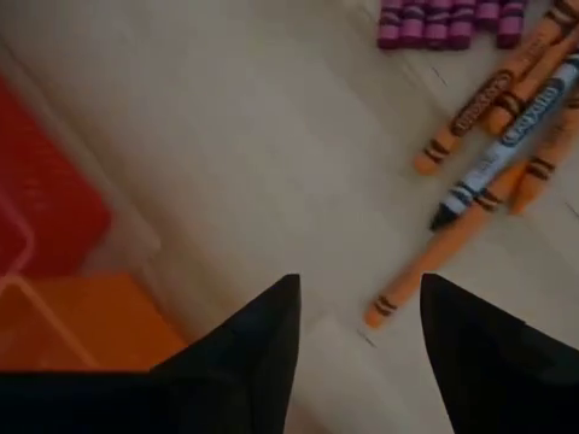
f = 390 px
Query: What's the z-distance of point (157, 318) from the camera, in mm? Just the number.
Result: 206
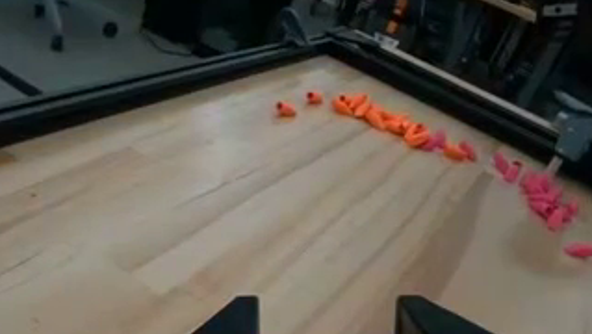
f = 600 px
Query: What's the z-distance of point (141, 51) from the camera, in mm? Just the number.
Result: 2861
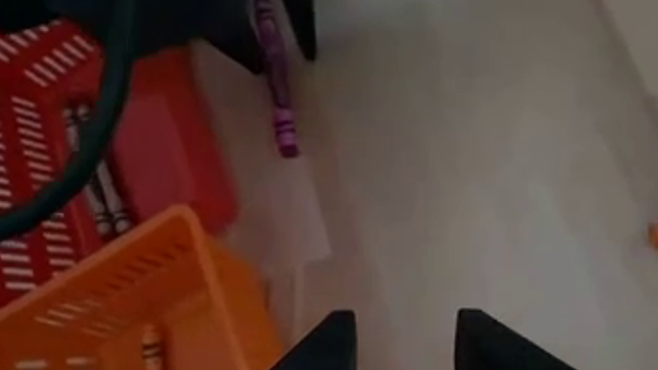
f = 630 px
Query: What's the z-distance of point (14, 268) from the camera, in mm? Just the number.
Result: 284
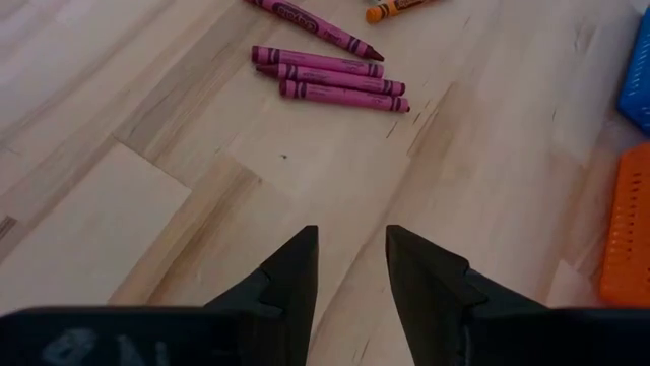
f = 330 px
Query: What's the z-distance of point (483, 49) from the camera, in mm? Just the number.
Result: 244
